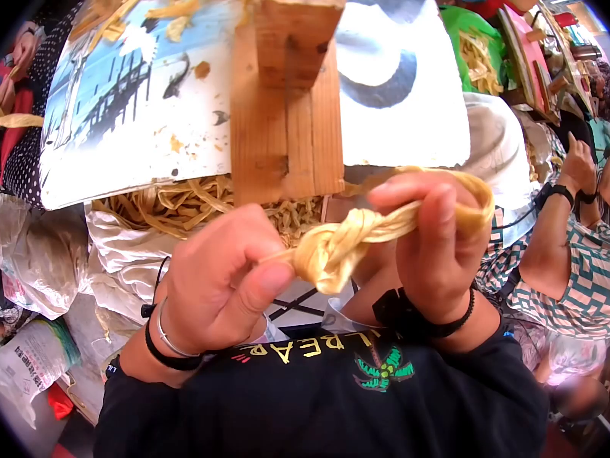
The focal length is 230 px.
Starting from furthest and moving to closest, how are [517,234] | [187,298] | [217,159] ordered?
[517,234] > [217,159] > [187,298]

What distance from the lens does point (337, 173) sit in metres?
0.177

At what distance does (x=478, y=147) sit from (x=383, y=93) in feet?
0.835

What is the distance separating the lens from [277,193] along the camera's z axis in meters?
0.175

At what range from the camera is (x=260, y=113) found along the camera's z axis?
16.0cm

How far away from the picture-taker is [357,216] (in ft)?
0.357

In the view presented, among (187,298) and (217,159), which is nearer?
(187,298)

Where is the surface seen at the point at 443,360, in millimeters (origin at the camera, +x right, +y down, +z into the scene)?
(146, 139, 186)

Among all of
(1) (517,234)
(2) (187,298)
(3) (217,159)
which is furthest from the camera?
(1) (517,234)

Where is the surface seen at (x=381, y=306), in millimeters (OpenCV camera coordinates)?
(78, 78, 219)

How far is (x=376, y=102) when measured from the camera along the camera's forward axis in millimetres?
202

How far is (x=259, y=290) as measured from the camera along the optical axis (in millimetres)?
112

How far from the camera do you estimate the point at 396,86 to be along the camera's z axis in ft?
0.655

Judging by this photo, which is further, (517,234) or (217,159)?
(517,234)

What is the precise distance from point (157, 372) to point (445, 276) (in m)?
0.269

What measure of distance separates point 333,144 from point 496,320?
292mm

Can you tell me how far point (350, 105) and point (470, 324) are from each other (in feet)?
0.831

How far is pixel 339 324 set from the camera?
36.9cm

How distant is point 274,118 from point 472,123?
0.357 metres

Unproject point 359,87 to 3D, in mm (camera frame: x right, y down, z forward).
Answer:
(53, -142, 198)

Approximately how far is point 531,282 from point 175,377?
1.852ft

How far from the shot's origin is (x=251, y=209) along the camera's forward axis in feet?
0.404
